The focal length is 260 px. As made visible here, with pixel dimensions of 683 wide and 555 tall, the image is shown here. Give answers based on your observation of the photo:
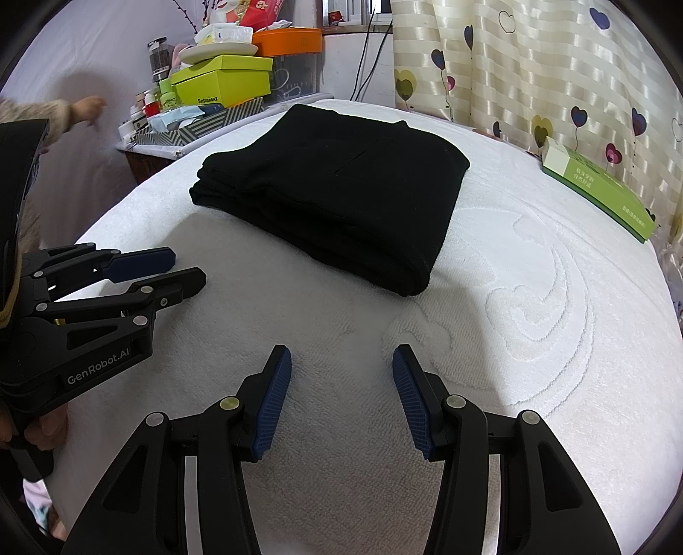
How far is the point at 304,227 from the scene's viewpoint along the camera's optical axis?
155 millimetres

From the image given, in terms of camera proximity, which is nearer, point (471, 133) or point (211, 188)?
point (211, 188)

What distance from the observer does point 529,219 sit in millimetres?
201

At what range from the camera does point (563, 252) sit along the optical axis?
0.569 ft

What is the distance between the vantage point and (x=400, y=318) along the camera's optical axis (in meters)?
0.14

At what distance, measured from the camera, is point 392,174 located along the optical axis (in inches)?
7.15

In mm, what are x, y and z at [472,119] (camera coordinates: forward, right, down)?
(416, 277, -348)

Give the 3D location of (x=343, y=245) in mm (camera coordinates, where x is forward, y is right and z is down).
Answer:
(145, 2, -22)

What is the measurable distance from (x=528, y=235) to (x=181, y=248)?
0.29m

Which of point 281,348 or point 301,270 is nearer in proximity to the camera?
point 281,348

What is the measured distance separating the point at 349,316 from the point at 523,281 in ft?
0.42

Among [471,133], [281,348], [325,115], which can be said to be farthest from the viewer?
[471,133]

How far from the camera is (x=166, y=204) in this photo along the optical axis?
0.728ft

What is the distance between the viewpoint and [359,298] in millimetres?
147

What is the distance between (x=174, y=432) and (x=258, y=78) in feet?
2.15

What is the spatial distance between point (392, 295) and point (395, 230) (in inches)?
1.46

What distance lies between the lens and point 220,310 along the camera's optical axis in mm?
142

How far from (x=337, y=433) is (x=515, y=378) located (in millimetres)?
96

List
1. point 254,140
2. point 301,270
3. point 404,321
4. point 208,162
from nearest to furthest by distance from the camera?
point 404,321 → point 301,270 → point 208,162 → point 254,140

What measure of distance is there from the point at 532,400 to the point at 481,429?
0.249ft

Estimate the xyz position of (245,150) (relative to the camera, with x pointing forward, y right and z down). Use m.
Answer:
(0.211, -0.088, -0.126)

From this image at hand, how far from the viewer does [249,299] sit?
0.15 m

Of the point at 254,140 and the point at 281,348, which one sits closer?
the point at 281,348
